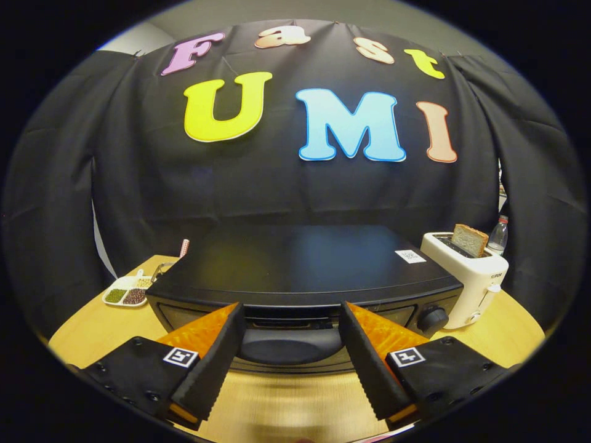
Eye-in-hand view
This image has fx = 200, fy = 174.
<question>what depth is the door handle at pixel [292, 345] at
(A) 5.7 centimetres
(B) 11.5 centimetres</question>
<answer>(B)</answer>
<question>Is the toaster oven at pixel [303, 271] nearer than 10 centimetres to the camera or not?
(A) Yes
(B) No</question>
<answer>(B)</answer>
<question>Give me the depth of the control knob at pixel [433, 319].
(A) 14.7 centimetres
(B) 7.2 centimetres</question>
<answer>(A)</answer>
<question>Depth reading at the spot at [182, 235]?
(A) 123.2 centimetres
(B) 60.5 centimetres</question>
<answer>(B)</answer>
